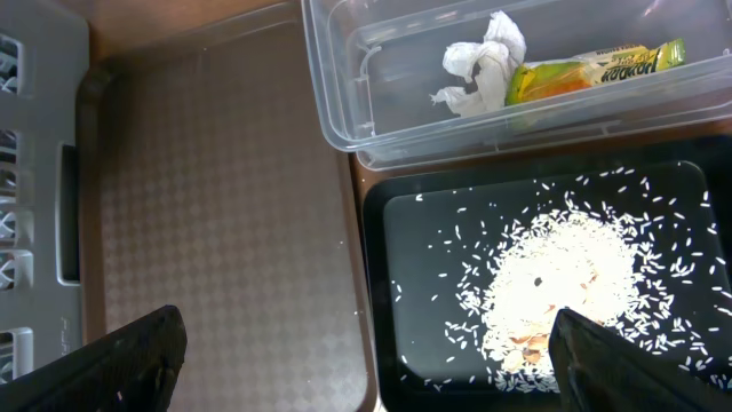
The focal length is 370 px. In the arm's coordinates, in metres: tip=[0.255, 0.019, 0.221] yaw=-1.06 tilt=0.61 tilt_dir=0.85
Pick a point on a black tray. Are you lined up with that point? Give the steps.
Black tray: pixel (397, 224)
Going straight down, the gripper lands at: (425, 282)
Offset right in the picture ≈ -0.024 m
Offset up in the picture ≈ 0.049 m
Picture right, in the arm's axes = (cos(yaw), sin(yaw)) = (cos(-1.06), sin(-1.06)) = (0.489, -0.872)
Picture up, in the arm's axes = (-sin(yaw), cos(yaw)) = (0.872, 0.489)
Move = offset right × picture right + offset up × picture up = -0.024 × (0.489, -0.872) + 0.049 × (0.872, 0.489) = (0.031, 0.045) m
New position = tip + move = (0.255, 0.019) + (0.031, 0.045) = (0.286, 0.064) m
Distance to move = √(0.031² + 0.045²) = 0.055 m
Lined up (within 0.02 m)? 0.055 ≥ 0.02, so no
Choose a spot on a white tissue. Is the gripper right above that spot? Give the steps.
White tissue: pixel (496, 55)
Going straight down, the gripper lands at: (425, 282)
Offset right in the picture ≈ 0.060 m
Offset up in the picture ≈ 0.174 m
Picture right, in the arm's axes = (cos(yaw), sin(yaw)) = (cos(-1.06), sin(-1.06)) = (0.489, -0.872)
Picture up, in the arm's axes = (-sin(yaw), cos(yaw)) = (0.872, 0.489)
Move = offset right × picture right + offset up × picture up = 0.060 × (0.489, -0.872) + 0.174 × (0.872, 0.489) = (0.181, 0.033) m
New position = tip + move = (0.255, 0.019) + (0.181, 0.033) = (0.436, 0.052) m
Distance to move = √(0.181² + 0.033²) = 0.184 m
Lined up (within 0.02 m)? 0.184 ≥ 0.02, so no
